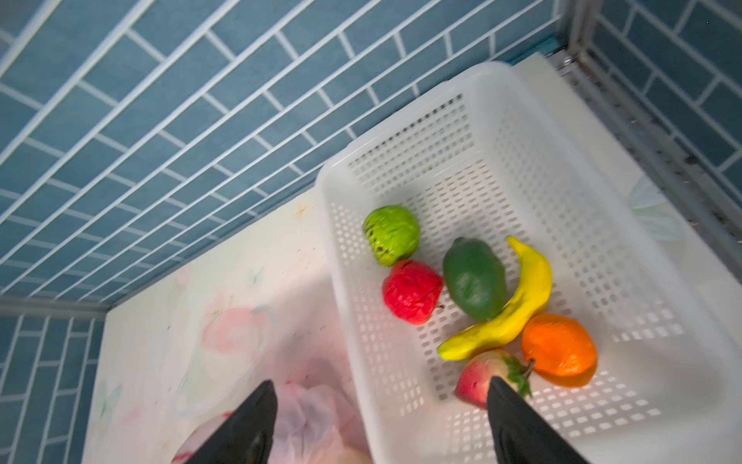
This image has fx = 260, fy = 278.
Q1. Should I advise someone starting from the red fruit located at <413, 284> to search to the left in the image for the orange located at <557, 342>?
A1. no

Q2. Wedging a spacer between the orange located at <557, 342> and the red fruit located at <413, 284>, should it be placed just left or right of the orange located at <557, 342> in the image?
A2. left

